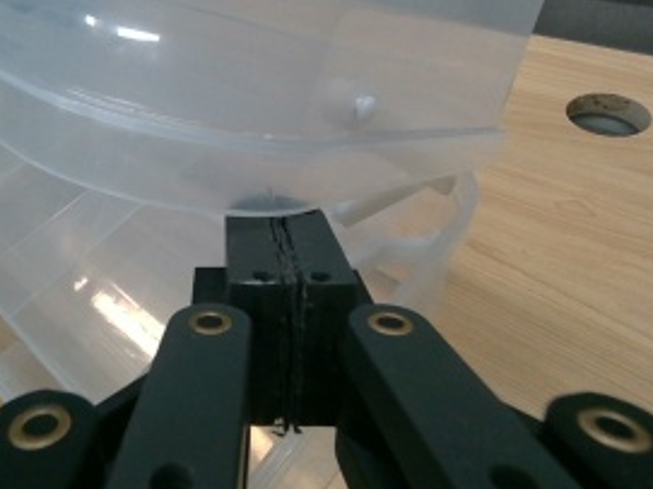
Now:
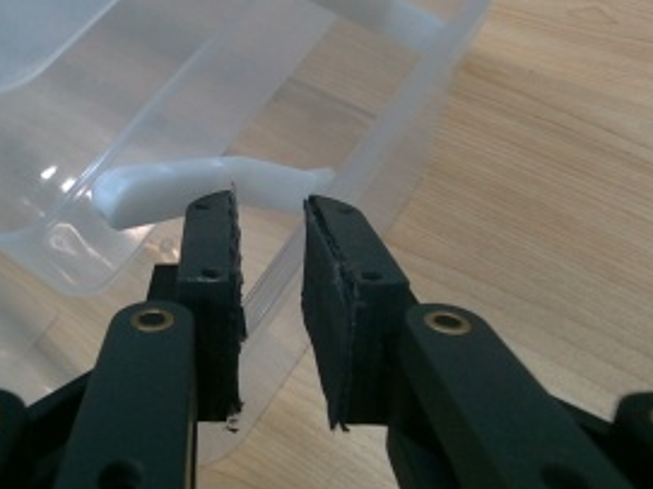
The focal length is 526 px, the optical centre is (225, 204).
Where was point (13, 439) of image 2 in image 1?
on the gripper
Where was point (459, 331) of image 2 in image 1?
on the gripper
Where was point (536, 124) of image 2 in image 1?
[528, 296]
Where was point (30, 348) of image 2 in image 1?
hidden
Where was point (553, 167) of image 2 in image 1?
[542, 334]
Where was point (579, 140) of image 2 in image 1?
[565, 313]
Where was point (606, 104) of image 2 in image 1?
[587, 284]
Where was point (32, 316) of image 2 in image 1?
hidden
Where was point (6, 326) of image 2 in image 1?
hidden
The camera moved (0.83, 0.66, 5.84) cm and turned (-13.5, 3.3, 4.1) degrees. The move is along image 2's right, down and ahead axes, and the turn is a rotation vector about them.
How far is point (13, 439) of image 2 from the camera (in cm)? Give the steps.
Match in image 1: it moves with the camera, so can't triangulate
Estimated depth ≈ 5.4 cm
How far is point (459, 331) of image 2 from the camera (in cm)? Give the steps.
Match in image 1: it moves with the camera, so can't triangulate
Estimated depth ≈ 6.8 cm
